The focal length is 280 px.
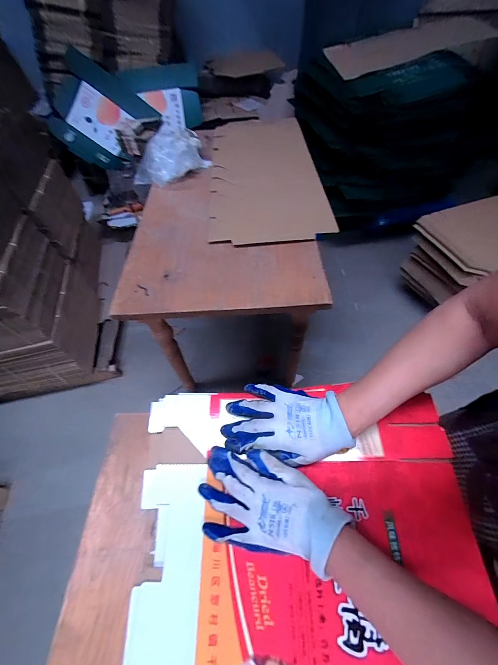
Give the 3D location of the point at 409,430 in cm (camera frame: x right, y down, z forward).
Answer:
(23.7, 14.5, 40.9)

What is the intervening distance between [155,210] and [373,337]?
1.251m

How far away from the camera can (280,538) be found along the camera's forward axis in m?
0.327

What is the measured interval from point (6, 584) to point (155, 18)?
2.753 metres

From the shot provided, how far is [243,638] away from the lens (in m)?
0.315

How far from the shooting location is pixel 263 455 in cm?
35.9

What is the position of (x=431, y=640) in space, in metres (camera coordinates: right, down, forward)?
(0.151, 0.255, 0.229)

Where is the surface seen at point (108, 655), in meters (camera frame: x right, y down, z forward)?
(-0.190, 0.436, 0.373)

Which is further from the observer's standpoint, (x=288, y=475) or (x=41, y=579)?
(x=41, y=579)

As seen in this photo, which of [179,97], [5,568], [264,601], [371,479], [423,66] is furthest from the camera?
[179,97]

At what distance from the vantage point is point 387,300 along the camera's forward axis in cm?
163.9

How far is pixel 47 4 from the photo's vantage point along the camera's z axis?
1473mm

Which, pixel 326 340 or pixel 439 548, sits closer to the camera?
pixel 439 548

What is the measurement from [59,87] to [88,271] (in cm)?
120.7

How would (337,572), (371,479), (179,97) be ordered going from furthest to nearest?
(179,97)
(371,479)
(337,572)

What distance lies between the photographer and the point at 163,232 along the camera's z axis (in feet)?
3.086

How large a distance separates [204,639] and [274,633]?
3.11 inches

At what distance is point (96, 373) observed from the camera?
1364 millimetres

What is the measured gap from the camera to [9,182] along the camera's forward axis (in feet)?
3.556

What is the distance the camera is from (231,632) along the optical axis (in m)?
0.316

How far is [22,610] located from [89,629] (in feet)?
3.397

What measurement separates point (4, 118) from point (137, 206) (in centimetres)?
88.5

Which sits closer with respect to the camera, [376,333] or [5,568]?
[5,568]
